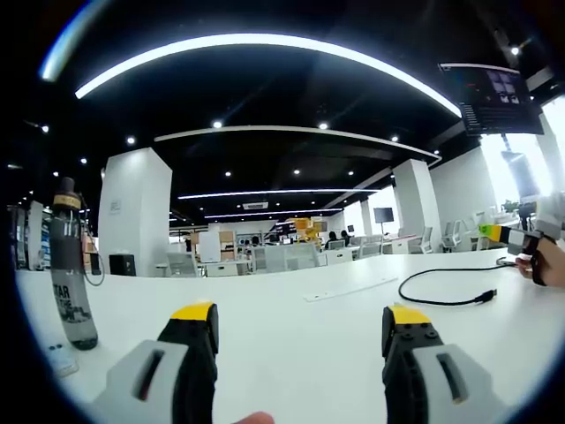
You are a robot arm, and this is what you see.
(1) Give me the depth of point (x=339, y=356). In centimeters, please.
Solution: 18.8 centimeters.
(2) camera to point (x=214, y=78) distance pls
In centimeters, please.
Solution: 172.8 centimeters.
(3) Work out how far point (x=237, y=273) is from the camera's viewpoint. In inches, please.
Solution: 86.8 inches.
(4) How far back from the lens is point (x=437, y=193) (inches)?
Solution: 171.0 inches.
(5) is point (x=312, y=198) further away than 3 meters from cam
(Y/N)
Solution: Y.
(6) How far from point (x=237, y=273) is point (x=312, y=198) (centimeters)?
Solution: 402.2 centimeters.
